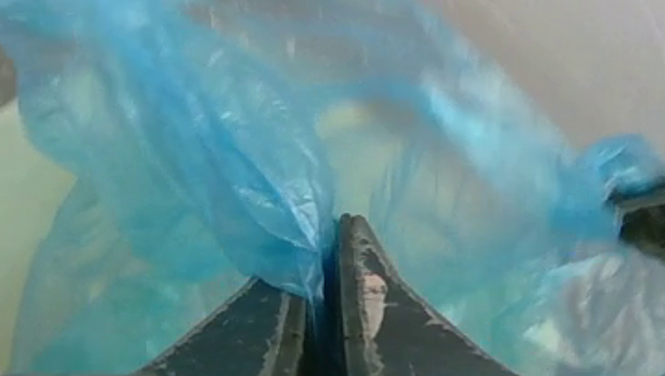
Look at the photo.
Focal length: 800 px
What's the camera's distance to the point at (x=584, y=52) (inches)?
Approximately 30.7 in.
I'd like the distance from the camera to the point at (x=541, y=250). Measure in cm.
The depth is 26.8 cm.
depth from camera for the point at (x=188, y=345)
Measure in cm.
It's 8.9 cm away.
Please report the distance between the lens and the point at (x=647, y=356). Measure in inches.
Somewhere near 11.1 in.
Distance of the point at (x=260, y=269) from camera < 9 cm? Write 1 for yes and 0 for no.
0
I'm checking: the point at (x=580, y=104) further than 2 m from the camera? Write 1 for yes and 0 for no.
0
